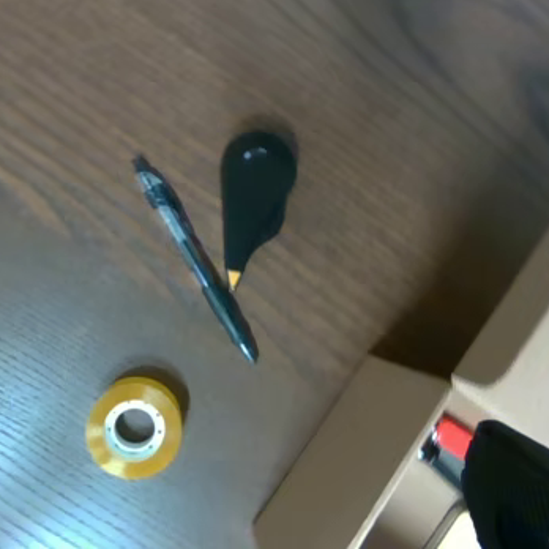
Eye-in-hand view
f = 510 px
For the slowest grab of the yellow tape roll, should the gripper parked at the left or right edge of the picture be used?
right
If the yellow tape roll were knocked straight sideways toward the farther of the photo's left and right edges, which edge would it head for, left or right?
right
